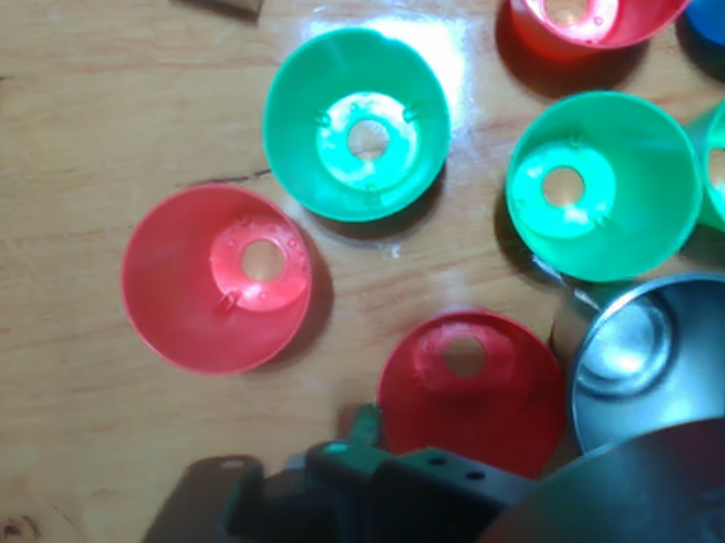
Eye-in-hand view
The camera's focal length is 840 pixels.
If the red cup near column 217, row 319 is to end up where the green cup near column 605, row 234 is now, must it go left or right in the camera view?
right
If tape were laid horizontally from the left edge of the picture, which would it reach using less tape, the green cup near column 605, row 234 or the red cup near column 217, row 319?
the red cup
